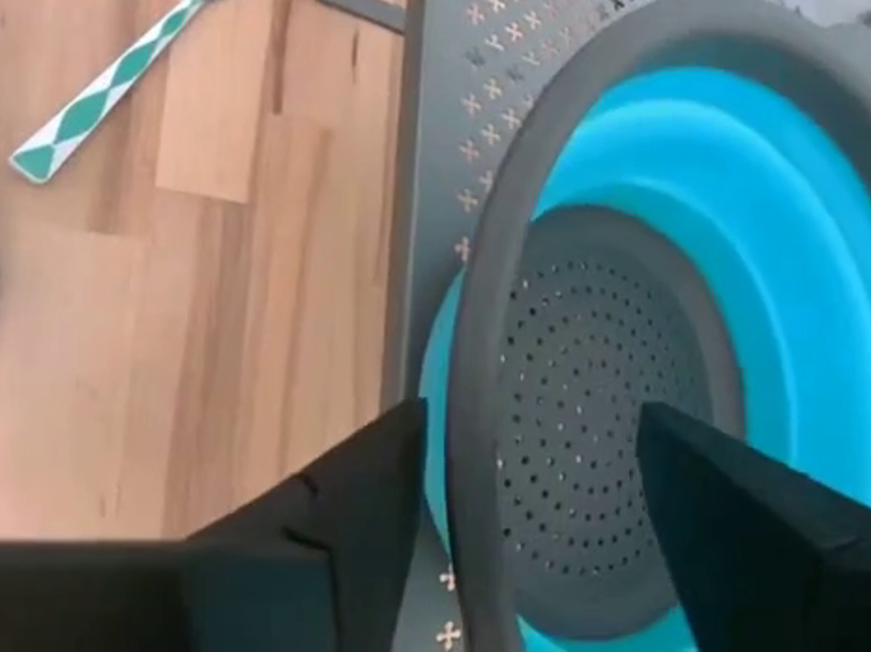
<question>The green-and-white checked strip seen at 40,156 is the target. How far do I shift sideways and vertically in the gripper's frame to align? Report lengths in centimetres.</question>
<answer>Go 19.7 cm to the left and 3.1 cm up.</answer>
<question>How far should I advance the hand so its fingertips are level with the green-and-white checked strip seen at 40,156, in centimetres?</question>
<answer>Roughly 16.1 cm.</answer>
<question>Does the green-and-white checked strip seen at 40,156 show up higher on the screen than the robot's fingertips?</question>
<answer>Yes.</answer>
